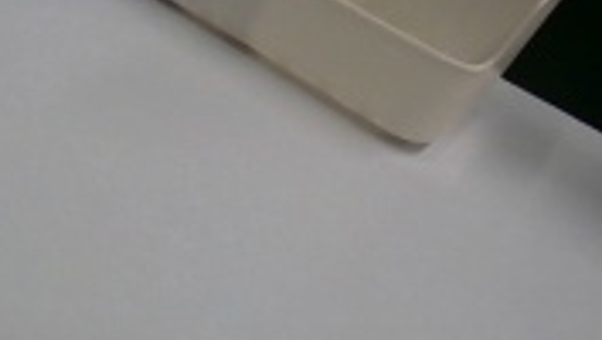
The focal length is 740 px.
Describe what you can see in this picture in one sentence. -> A beige, open container with a rounded corner sits partly in view on a plain light grey surface, with a dark area in the upper right corner.
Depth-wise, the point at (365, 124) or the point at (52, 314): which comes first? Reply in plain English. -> Of the point at (365, 124) and the point at (52, 314), the one in front from the camera's view is the point at (52, 314).
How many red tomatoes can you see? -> None
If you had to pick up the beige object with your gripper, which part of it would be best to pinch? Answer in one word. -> Rim
